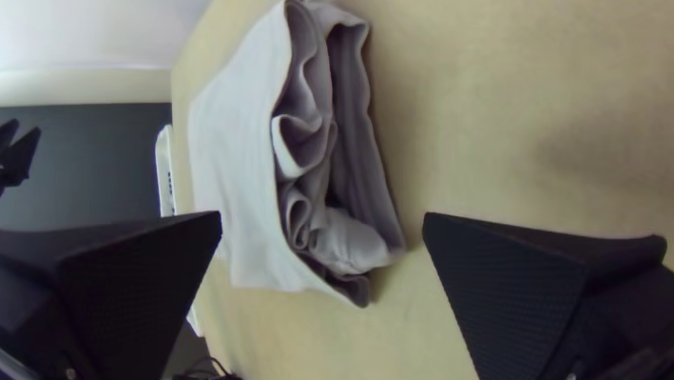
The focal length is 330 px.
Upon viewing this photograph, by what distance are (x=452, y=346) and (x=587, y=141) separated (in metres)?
0.13

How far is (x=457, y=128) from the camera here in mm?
146

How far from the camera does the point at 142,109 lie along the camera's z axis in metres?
1.38

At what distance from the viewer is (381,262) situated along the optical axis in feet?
0.59

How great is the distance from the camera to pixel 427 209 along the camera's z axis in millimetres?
166

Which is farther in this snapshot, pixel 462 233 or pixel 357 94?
pixel 357 94

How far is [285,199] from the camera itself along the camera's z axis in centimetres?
17.0

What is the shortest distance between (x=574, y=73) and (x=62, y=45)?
1058mm

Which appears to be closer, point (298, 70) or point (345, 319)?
point (298, 70)

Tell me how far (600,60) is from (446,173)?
0.09m

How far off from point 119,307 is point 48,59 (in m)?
1.11

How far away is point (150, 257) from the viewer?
6.6cm

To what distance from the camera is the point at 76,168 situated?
3.849 feet

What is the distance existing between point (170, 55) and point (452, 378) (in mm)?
1060

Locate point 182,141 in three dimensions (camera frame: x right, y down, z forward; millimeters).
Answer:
(-311, -90, 604)

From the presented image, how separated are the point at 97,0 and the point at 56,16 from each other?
0.450 ft

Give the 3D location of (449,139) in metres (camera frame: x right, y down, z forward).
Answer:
(0.054, -0.023, 0.150)

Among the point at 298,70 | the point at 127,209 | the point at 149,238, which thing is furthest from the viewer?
the point at 127,209

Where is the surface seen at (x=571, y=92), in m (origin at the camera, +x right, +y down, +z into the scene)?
(0.092, -0.033, 0.099)

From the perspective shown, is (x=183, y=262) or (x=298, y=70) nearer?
(x=183, y=262)

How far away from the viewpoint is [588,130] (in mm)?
97

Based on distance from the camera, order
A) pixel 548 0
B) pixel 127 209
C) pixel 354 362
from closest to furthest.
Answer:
pixel 548 0 → pixel 354 362 → pixel 127 209

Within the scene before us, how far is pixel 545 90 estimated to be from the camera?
108 millimetres
